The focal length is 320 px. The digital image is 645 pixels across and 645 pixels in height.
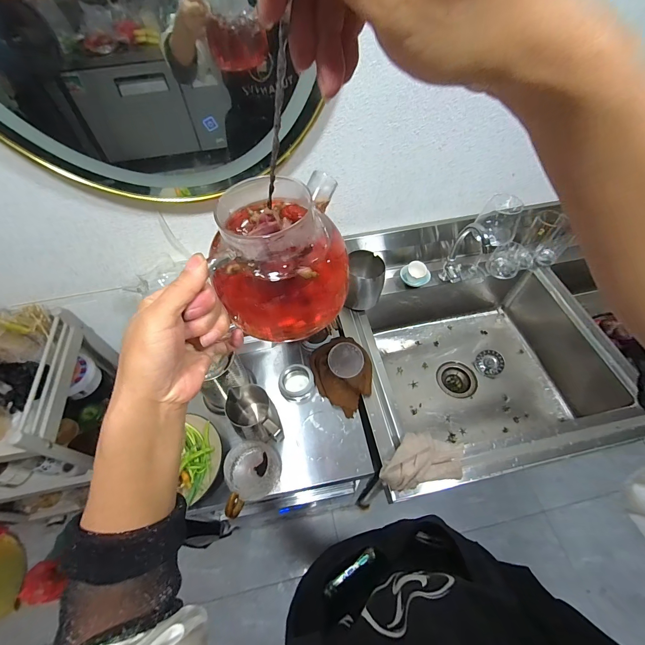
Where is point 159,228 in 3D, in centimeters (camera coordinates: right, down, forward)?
(-35.1, -20.2, 68.7)

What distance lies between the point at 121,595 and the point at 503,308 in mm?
1121

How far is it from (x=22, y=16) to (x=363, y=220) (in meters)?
2.11

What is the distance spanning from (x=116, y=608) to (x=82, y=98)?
2.53m

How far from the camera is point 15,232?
2.056 ft

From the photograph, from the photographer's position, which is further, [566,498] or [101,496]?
[566,498]

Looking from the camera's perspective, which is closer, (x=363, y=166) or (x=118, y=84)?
(x=363, y=166)

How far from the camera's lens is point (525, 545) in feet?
3.81

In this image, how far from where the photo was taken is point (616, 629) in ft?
3.35

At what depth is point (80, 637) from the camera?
208 mm

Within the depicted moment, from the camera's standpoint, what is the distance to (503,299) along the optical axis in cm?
102.6

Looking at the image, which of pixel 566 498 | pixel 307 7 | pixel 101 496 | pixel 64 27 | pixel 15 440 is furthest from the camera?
pixel 64 27

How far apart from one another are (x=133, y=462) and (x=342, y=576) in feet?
1.07

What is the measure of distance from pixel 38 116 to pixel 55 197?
6.070ft

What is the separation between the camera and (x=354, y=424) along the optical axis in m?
0.67

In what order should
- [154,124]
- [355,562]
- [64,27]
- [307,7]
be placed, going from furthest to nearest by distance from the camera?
[154,124]
[64,27]
[355,562]
[307,7]

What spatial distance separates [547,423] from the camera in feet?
2.81

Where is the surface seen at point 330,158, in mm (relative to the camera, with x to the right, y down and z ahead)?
(16, -335, 651)

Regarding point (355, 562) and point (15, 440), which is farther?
point (15, 440)

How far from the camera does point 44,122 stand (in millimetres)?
1799

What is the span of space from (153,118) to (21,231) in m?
1.97

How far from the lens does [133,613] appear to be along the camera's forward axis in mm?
222

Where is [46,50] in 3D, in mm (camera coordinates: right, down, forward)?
(-1431, -1411, 1652)
